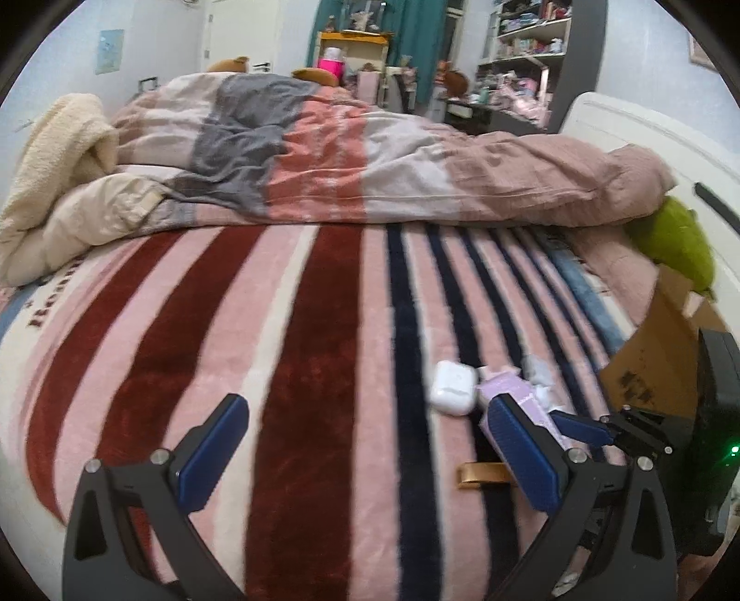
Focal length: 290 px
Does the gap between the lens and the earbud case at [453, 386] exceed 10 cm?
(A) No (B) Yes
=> B
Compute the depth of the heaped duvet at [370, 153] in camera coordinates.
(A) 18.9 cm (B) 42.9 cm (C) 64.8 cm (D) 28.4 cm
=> B
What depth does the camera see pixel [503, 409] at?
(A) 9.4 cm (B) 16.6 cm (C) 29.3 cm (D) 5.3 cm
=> A
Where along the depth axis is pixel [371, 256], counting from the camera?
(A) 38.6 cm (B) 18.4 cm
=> A
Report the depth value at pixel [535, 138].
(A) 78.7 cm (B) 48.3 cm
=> B
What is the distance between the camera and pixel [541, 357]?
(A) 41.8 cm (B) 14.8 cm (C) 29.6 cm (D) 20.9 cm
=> C
